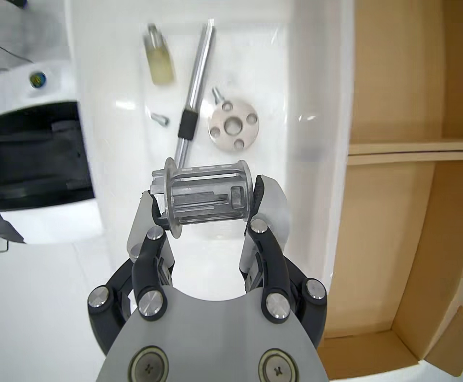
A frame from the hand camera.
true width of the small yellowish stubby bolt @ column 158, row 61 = 25mm
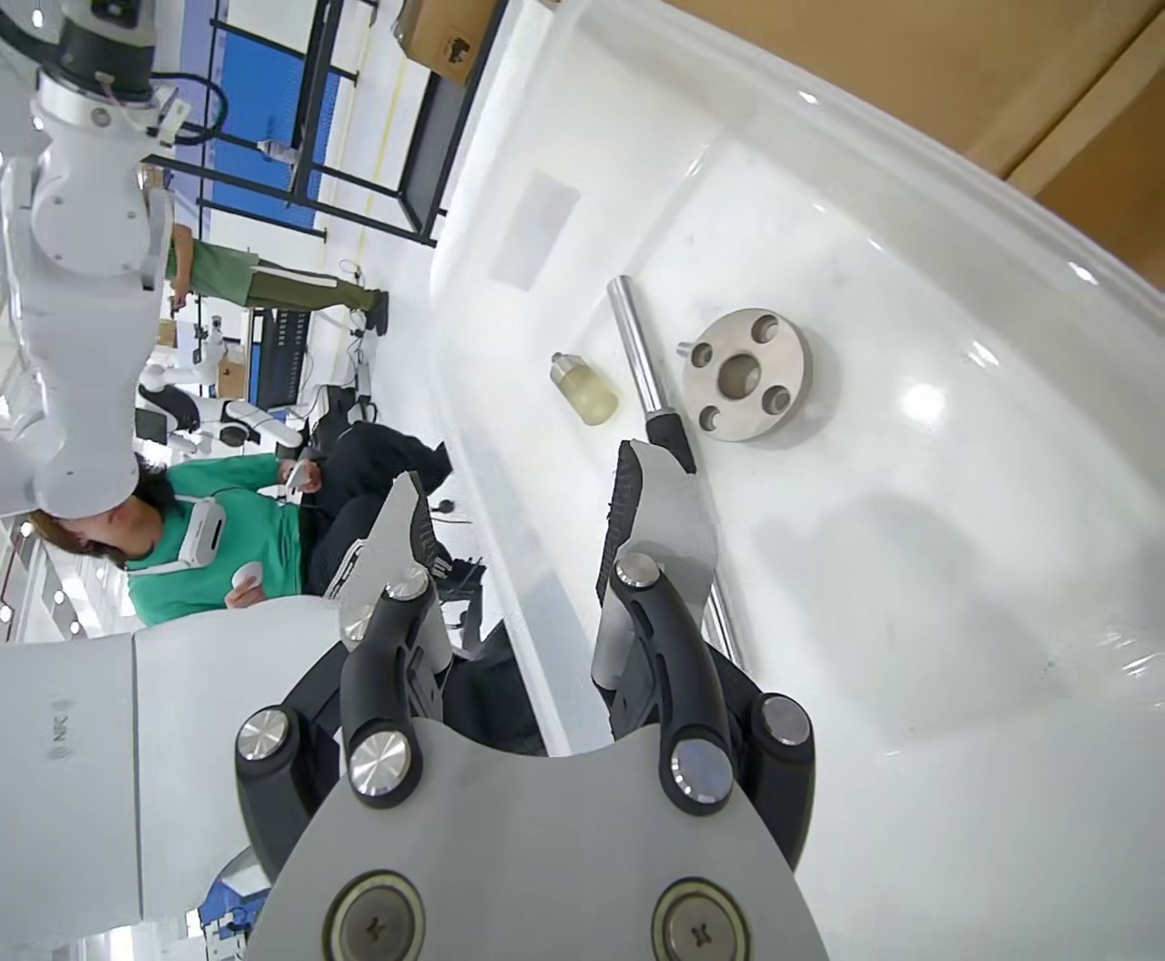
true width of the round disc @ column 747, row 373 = 58mm
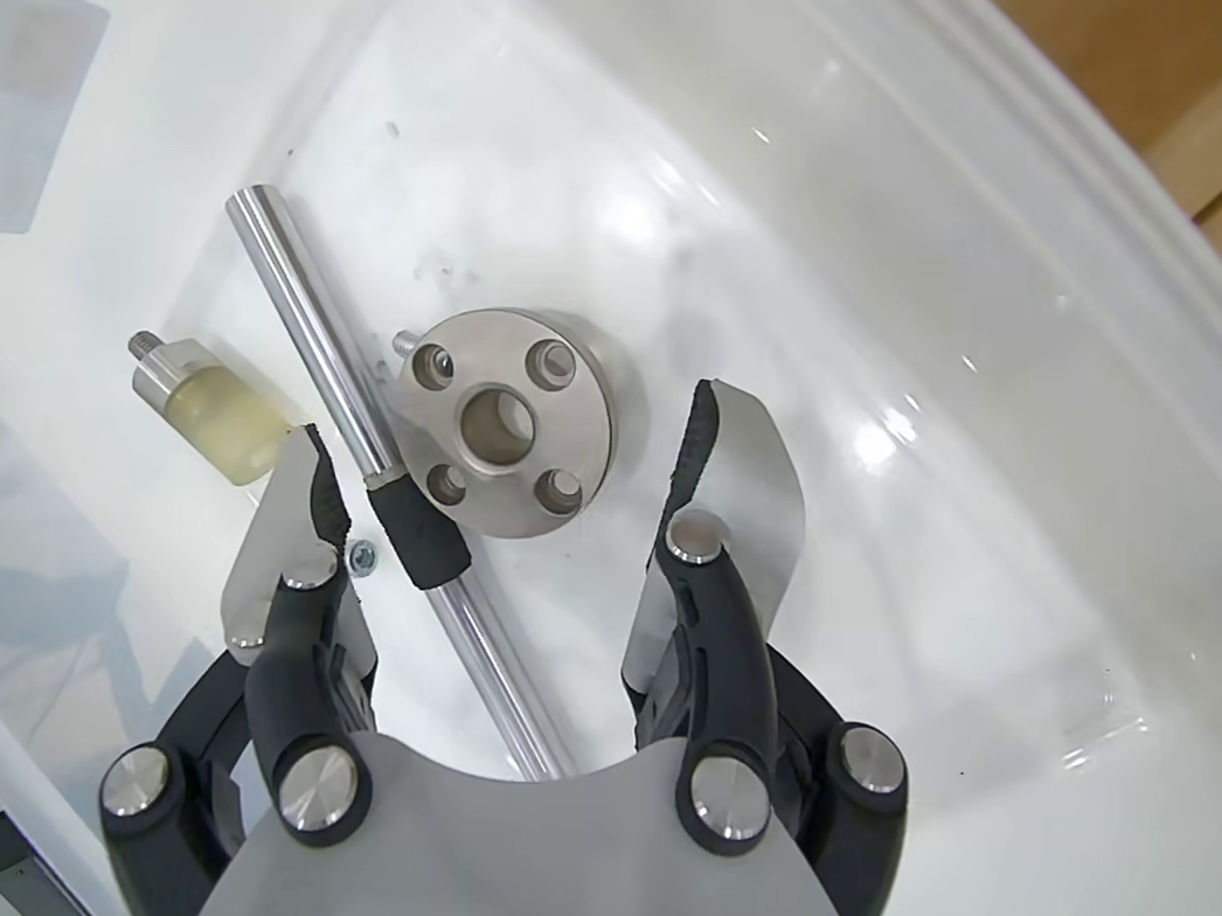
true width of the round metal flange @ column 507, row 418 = 59mm
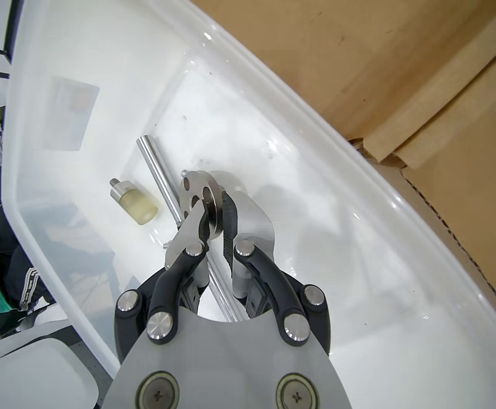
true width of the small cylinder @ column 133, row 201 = 24mm
